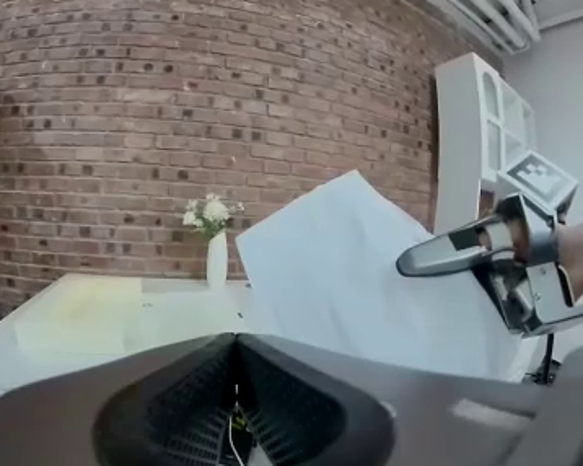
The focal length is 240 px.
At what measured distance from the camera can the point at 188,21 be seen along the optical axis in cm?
73.8

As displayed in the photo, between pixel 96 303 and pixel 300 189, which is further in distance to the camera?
pixel 300 189

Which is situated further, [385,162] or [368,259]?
[385,162]

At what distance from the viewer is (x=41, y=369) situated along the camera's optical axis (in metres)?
0.295

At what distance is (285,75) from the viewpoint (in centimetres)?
94.4

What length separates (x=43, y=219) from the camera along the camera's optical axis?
63.5cm

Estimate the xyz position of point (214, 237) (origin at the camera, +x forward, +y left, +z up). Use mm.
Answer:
(820, 266, -16)

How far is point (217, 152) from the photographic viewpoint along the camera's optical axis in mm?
878

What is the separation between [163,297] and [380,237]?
68.8 centimetres

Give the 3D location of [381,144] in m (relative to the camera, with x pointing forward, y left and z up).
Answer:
(1.202, -0.468, 0.441)

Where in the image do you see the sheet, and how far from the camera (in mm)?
[352, 271], 255 mm

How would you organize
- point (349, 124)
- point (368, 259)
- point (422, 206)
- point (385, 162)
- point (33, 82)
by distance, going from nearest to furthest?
point (368, 259), point (33, 82), point (349, 124), point (385, 162), point (422, 206)

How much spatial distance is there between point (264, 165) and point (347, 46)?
0.770 meters

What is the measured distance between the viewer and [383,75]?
1.161 metres

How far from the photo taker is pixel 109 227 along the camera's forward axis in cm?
75.4

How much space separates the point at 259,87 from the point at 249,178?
0.386m

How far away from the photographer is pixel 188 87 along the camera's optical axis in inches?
31.08

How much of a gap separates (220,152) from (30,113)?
792 mm
